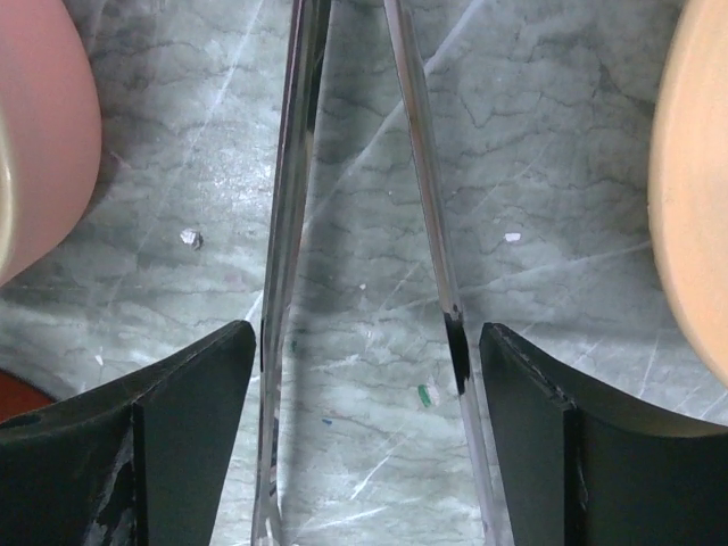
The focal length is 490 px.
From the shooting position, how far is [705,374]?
0.518 feet

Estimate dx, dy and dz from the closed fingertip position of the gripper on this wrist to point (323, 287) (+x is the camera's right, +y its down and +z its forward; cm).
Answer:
(-1.4, -1.3, 1.0)

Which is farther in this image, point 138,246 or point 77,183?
point 138,246

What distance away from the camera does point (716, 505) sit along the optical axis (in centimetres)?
4.8

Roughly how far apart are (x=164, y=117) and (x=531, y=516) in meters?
0.14

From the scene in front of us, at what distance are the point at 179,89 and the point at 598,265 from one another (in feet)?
0.42

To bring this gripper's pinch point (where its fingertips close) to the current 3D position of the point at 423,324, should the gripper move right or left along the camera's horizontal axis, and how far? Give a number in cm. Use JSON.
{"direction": "right", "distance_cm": 1.8}

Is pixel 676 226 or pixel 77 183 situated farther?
pixel 77 183

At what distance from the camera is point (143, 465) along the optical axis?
0.09 meters

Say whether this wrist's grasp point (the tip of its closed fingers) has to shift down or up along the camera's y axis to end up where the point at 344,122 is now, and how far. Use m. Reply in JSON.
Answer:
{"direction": "up", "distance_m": 0.059}

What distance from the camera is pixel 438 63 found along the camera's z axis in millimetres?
123

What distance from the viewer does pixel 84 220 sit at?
159mm

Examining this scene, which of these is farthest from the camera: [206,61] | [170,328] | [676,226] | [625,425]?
[170,328]

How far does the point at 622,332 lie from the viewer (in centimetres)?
15.4

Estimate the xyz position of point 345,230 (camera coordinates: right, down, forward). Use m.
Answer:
(-0.005, -0.013, 0.149)

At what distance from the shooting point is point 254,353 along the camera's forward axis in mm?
165

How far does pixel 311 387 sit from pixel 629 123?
13.2cm

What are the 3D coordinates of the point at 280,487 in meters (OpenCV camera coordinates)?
(-0.035, 0.091, 0.210)

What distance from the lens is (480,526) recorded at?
8.16 inches

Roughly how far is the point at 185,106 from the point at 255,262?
0.162ft

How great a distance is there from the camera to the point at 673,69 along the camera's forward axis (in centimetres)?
9.3

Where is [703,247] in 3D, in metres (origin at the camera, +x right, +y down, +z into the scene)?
(0.088, -0.007, 0.123)

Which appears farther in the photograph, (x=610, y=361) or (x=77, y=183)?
(x=610, y=361)

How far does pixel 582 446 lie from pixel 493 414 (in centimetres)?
5.9

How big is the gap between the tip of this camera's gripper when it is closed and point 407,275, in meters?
0.02

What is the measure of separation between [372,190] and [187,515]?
9.2 centimetres

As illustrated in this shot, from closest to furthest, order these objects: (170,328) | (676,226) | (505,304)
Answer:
(676,226) < (505,304) < (170,328)
